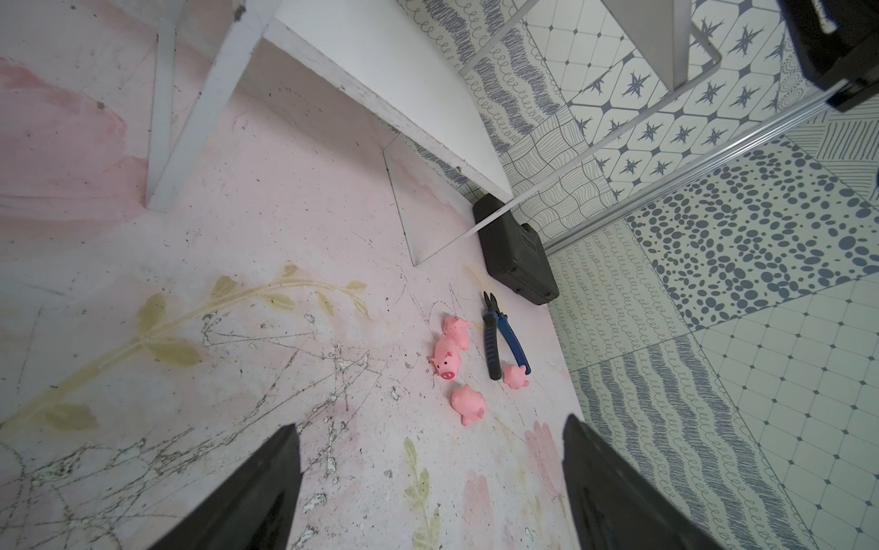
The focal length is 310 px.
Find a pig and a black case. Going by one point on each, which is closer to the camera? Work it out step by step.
Pig: at (468, 402), depth ≈ 36.1 cm
Black case: at (517, 264), depth ≈ 60.4 cm
Compare the depths: 36.1 < 60.4
Answer: pig
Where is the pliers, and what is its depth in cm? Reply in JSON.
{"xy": [496, 319], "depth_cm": 51.6}
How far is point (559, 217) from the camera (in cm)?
87.9
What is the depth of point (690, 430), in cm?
63.3
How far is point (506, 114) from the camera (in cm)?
60.1
